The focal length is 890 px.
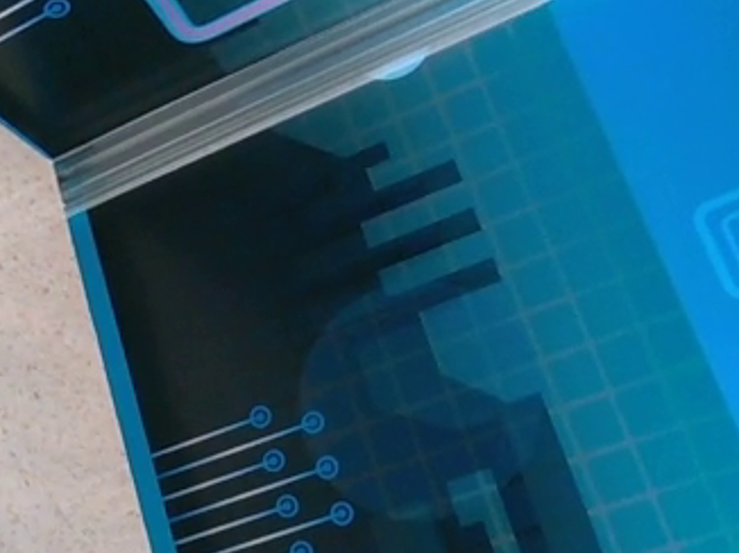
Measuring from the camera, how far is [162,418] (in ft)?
2.349

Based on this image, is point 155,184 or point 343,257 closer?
point 343,257

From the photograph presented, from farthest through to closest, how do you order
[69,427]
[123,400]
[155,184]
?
[155,184]
[123,400]
[69,427]

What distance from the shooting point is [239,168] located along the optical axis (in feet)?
2.514

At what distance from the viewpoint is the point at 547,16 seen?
0.745 m

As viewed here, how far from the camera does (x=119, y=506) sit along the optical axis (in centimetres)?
58.9

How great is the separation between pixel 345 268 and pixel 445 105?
0.503 ft

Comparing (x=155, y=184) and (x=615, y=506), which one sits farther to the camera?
(x=155, y=184)

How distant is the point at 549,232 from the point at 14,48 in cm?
41.8

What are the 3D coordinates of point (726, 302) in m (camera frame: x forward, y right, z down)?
(0.654, 0.247, 0.020)

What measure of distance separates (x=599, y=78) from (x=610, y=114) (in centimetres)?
3.2

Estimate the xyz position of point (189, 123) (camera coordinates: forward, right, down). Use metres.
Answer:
(0.757, -0.154, -0.130)

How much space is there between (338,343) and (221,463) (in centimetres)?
13.6

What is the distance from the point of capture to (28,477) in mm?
488

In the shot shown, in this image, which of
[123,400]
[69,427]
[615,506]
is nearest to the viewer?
[69,427]

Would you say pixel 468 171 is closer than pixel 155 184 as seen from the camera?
Yes

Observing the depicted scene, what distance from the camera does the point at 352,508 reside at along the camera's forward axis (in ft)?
2.176

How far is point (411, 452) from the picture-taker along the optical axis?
66.7 cm

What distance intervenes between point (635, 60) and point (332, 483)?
1.301 ft

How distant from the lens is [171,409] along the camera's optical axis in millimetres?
716

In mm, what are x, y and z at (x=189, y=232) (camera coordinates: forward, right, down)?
(761, -156, -38)

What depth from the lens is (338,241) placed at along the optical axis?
72.9 centimetres

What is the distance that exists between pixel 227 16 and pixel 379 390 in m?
0.309
